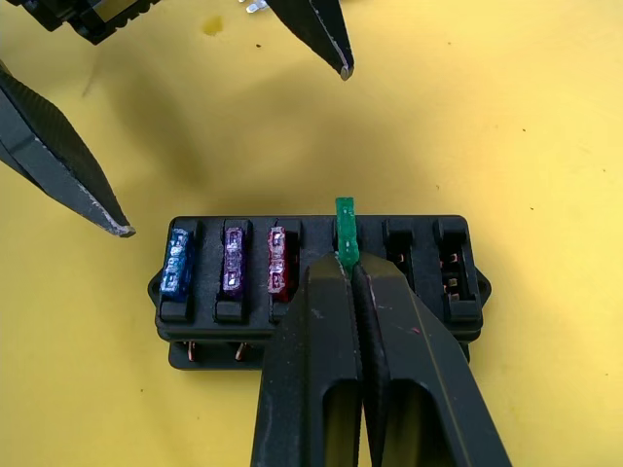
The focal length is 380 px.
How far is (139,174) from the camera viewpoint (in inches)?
6.03

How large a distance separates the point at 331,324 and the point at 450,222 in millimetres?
66

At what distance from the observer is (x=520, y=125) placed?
15.6 cm

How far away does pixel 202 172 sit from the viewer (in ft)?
0.501

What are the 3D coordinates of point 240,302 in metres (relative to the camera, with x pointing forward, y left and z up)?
(0.108, 0.020, -0.020)

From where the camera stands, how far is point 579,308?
125 mm

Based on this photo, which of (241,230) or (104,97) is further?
(104,97)

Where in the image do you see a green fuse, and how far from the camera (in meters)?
[346, 231], 0.102 meters

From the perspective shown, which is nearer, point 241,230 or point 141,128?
point 241,230

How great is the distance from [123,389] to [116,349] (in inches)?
0.51

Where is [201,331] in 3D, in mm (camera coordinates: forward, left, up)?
(108, 31, -28)

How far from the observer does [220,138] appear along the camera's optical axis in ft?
0.522

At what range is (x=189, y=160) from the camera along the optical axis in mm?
155

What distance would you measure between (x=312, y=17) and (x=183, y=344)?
0.103m

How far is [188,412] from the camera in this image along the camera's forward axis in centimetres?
11.8

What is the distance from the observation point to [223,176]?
5.97 inches

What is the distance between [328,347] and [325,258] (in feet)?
0.131
